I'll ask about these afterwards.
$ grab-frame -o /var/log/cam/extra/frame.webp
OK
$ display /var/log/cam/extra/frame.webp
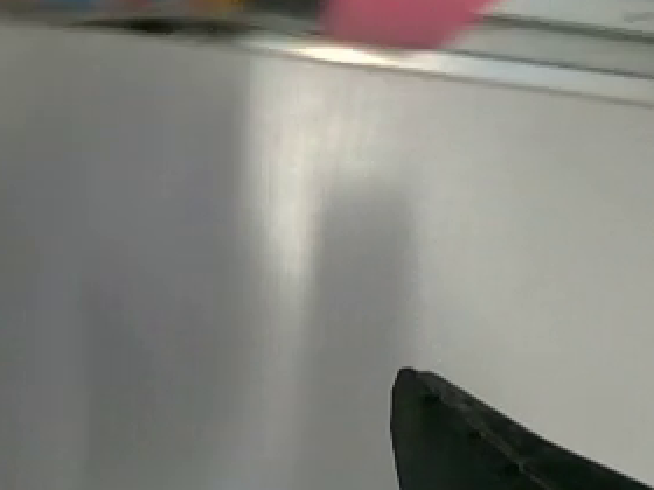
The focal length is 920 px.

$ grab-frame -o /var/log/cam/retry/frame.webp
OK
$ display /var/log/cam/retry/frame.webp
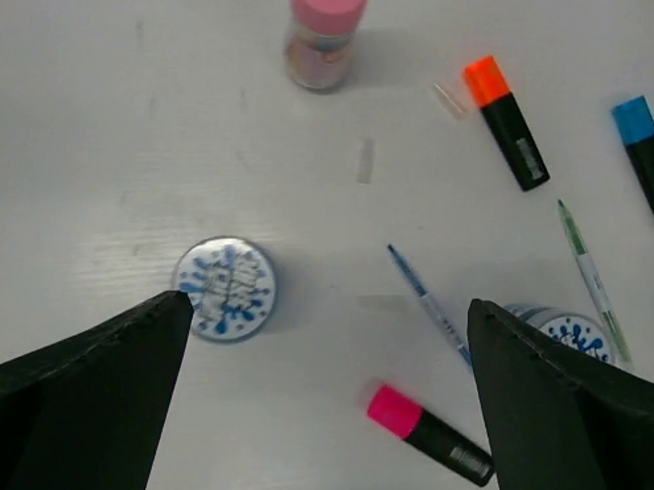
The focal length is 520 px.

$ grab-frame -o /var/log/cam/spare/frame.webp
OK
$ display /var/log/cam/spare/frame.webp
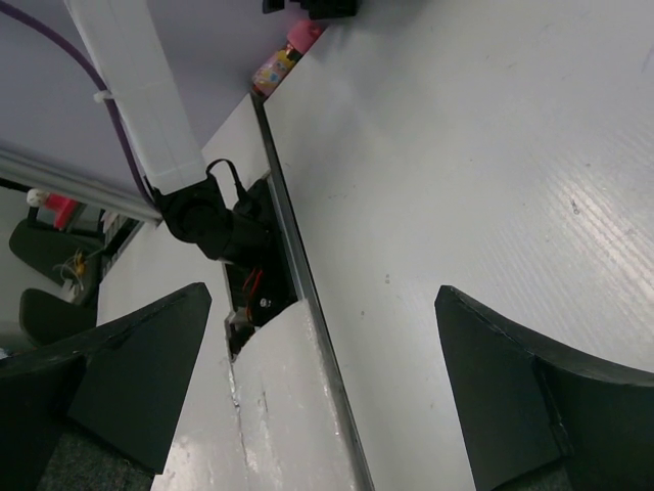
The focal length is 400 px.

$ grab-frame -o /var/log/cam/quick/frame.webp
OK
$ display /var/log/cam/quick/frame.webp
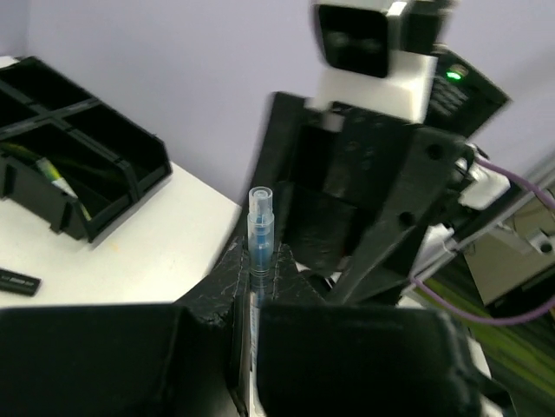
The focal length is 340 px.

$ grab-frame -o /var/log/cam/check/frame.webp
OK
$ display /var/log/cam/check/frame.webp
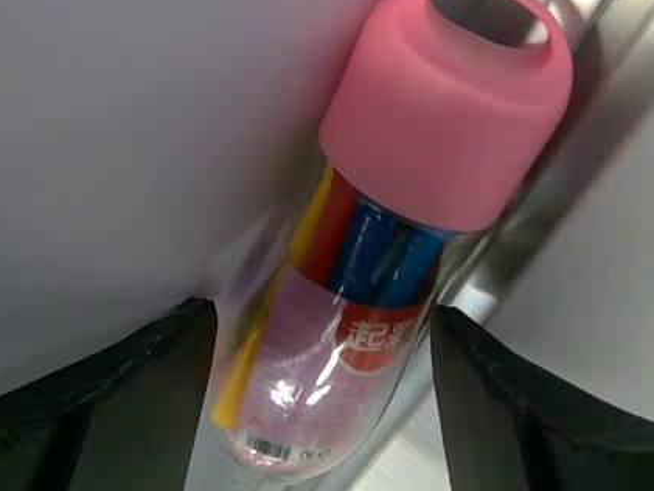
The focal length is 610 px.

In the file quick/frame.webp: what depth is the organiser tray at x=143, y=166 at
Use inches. 26.0 inches
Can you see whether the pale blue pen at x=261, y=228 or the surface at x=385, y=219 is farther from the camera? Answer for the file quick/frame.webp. the surface at x=385, y=219
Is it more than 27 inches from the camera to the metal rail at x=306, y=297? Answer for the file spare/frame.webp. no
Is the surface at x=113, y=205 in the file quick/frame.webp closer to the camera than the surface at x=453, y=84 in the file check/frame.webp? no
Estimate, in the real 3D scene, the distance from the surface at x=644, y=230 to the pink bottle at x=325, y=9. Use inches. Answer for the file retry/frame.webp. 12.2 inches
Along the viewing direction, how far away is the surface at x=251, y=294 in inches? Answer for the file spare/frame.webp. 19.2 inches
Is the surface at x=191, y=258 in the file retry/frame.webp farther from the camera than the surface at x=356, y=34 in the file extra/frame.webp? yes
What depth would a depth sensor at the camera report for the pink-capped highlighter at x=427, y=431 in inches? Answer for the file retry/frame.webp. 14.4 inches
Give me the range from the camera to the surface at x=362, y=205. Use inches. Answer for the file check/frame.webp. 4.9 inches
